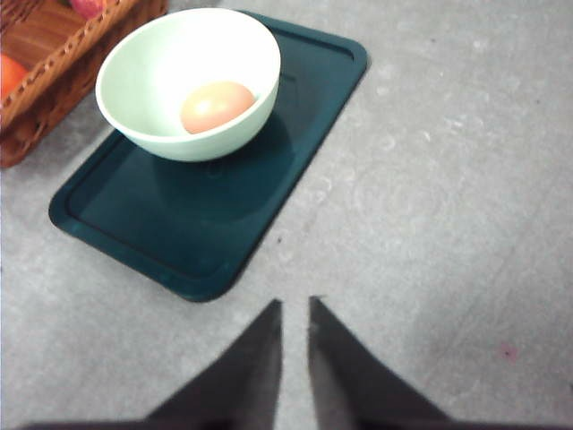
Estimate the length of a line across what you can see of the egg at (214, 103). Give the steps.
True size ≈ 5.7 cm
Opposite edges: (181, 121), (246, 88)
Apparent size = √((246 - 181)² + (121 - 88)²) = 73 px
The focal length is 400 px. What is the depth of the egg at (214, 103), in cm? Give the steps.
Distance from the camera = focal length · true size / apparent size = 400 · 5.7 / 73 = 31.2 cm
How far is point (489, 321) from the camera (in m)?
0.251
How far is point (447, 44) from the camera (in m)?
0.371
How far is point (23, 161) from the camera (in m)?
0.346
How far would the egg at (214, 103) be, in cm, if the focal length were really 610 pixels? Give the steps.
Distance from the camera = focal length · true size / apparent size = 610 · 5.7 / 73 = 47.6 cm
